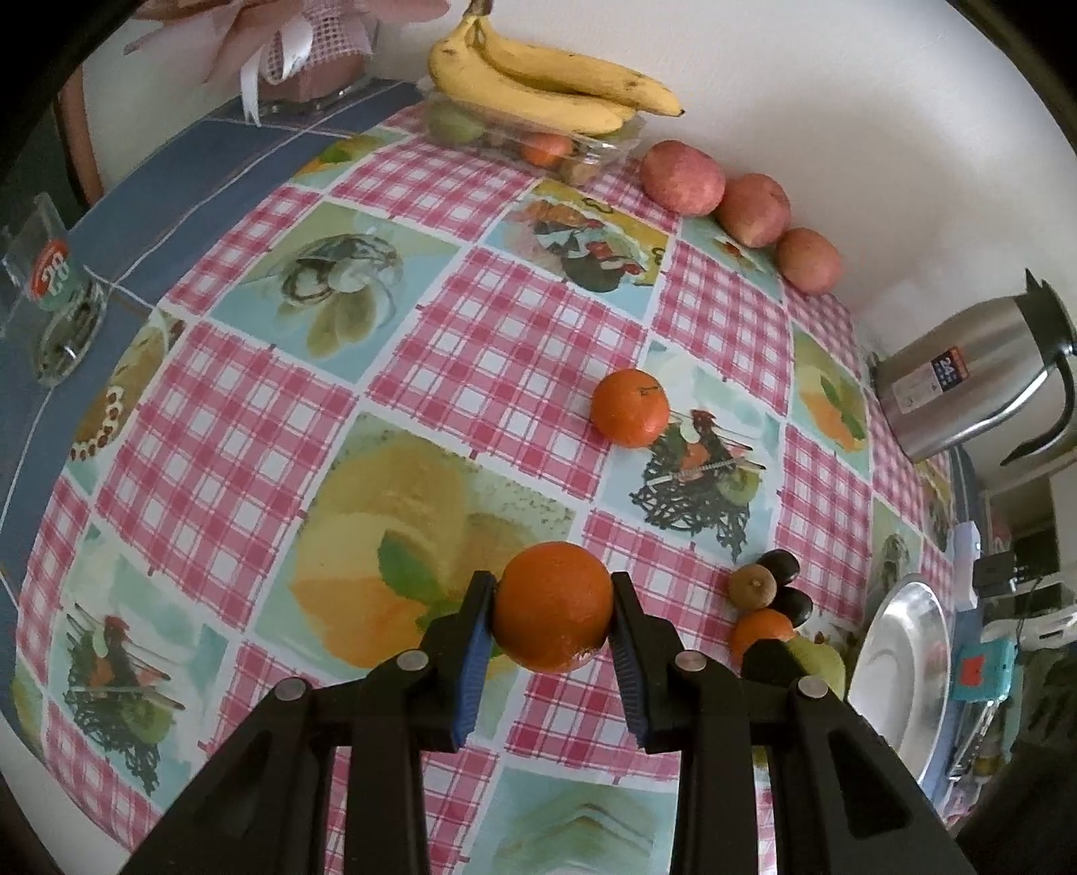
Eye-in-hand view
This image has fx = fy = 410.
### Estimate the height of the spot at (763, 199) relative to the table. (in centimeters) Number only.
5.2

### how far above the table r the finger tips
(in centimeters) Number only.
4.8

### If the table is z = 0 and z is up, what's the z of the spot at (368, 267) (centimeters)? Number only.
0.0

